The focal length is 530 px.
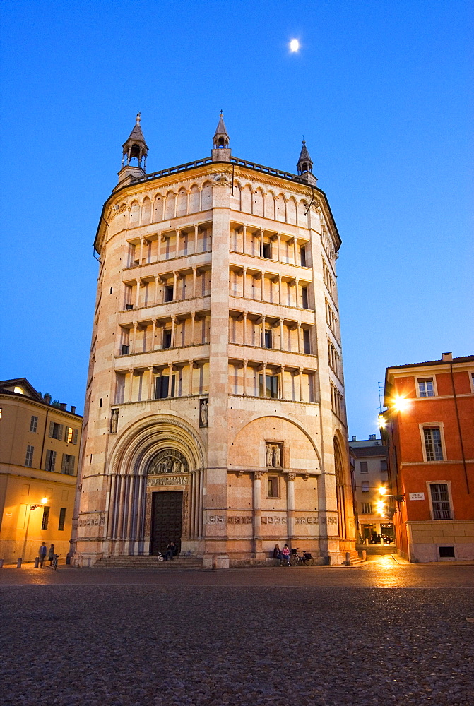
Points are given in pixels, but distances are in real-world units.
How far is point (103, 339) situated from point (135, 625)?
3263 centimetres

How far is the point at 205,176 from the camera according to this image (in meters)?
41.3

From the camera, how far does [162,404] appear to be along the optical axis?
36375 mm

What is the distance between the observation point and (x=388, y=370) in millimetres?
39688

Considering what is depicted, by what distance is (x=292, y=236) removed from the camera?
4200cm

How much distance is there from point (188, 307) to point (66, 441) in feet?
91.9

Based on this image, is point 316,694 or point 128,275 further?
point 128,275

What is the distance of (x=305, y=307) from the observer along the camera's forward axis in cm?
4156

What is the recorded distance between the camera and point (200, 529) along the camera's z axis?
3303 cm

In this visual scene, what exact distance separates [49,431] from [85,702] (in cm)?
5262

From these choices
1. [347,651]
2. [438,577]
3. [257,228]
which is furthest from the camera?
[257,228]

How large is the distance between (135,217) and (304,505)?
26.1 m

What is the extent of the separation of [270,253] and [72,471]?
111 ft

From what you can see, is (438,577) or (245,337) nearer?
(438,577)

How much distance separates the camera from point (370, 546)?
62281mm

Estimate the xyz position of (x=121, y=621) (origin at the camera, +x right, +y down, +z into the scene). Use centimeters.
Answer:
(-224, 519, 1016)

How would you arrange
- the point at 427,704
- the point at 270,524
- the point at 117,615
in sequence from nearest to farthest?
the point at 427,704 → the point at 117,615 → the point at 270,524

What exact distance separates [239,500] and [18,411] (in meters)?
27.4

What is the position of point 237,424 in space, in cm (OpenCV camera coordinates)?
(5, 474, 3472)

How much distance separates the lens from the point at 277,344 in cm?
3884

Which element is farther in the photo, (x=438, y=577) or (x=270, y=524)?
(x=270, y=524)

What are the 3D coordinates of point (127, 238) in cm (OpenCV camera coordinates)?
(-883, -920, 4238)

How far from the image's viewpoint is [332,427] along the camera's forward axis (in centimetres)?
3900
